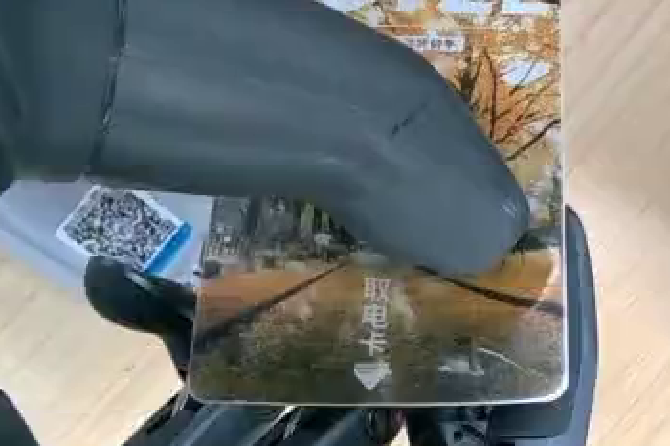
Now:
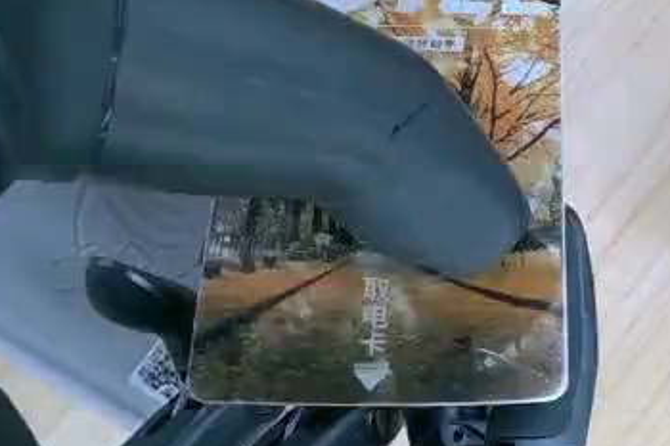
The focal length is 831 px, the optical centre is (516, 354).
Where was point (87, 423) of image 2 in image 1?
[11, 282]
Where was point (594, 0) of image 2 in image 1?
out of view
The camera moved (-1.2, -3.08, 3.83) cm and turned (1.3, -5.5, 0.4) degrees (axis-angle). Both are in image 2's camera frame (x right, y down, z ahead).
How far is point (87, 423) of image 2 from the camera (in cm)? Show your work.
Same point in image 1: (11, 282)
Lens distortion: small
With the camera's turn undone = (11, 282) rotated by (-1.3, 5.5, -0.4) degrees = (115, 307)
Shift in y = 307 - 423 = -116 px
Pixels from centre = 307 - 354 = -47 px
Depth = (focal length * move down - pixels from centre * move ahead) / shift = (831 * (-3.08) - (-47) * 3.83) / (-116) = (-2559.48 - (-180.01)) / (-116) = -2379.47 / (-116) = 20.5 cm
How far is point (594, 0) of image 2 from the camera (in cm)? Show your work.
Same point in image 1: out of view, so can't triangulate
Estimated depth ≈ 22.2 cm
